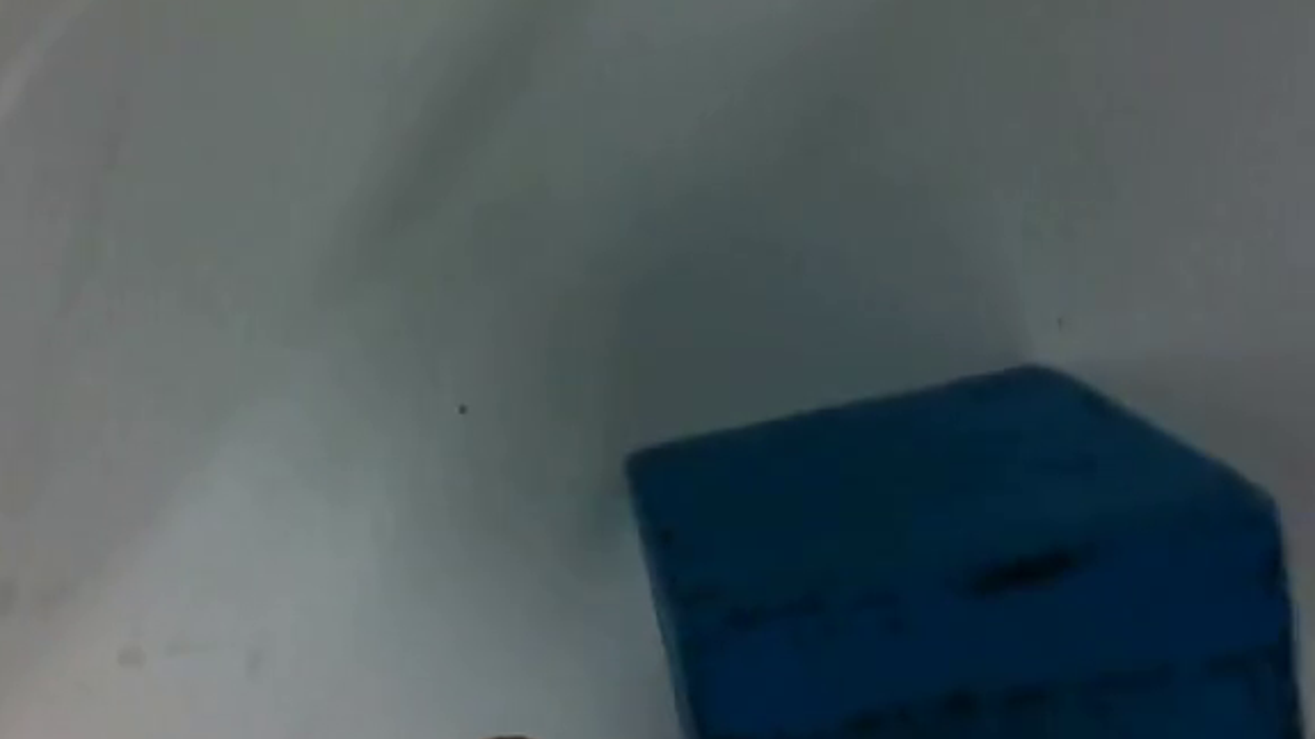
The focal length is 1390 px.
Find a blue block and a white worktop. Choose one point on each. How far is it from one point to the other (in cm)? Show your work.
Blue block: at (970, 673), depth ≈ 11.8 cm
White worktop: at (309, 332), depth ≈ 16.3 cm
Difference across the image ≈ 7.2 cm
Depth difference = 16.3 - 11.8 = 4.5 cm
Straight-line distance = √(difference across the image² + depth difference²) = √(7.2² + 4.5²) = 8.5 cm
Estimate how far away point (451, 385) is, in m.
0.165
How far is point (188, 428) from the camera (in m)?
0.164
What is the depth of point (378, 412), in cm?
16.5
